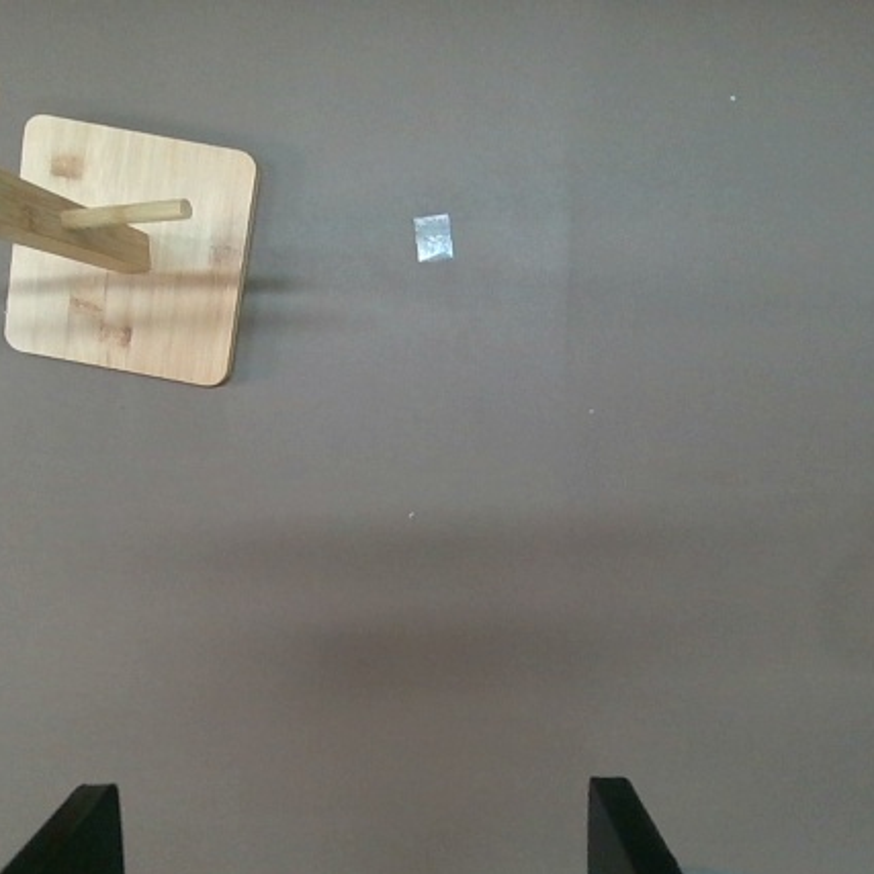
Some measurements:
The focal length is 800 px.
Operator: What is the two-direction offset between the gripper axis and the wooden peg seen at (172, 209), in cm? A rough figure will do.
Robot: It's 11 cm left and 18 cm up in the gripper's frame.
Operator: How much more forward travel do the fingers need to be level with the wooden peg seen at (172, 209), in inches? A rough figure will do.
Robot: 9 in ahead.
